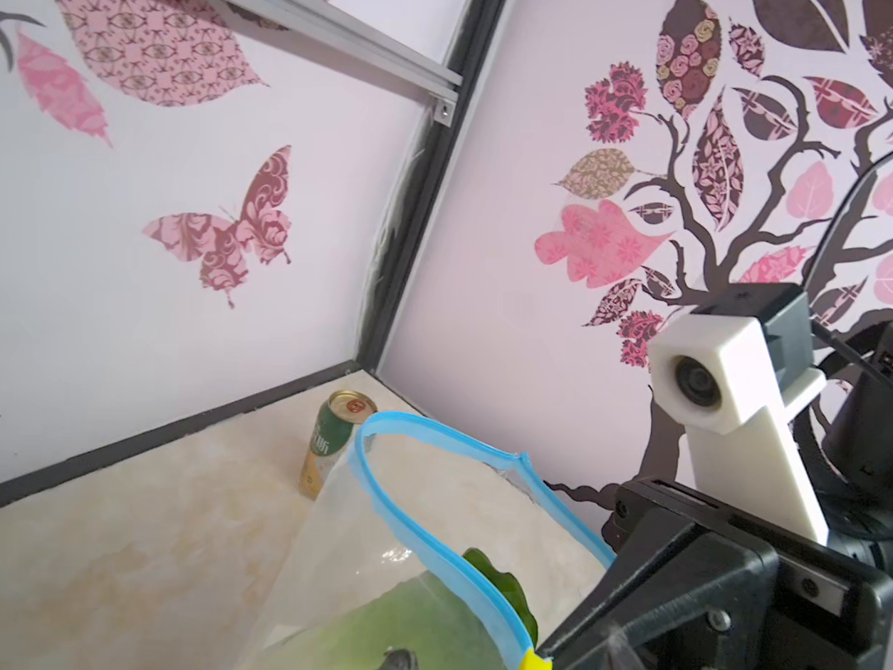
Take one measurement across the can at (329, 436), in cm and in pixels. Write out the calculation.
Actual size ≈ 11.6 cm
Edges: (300, 479), (359, 393)
Size in the image = √((359 − 300)² + (479 − 393)²) = 104 px
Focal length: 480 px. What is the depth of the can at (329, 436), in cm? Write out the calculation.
Distance = focal length × actual size / size in the image = 480 × 11.6 / 104 = 53.5 cm
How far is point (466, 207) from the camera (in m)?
0.728
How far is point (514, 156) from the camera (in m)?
0.678
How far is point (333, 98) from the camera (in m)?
0.545
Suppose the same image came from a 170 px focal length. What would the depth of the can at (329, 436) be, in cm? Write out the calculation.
Distance = focal length × actual size / size in the image = 170 × 11.6 / 104 = 19.0 cm
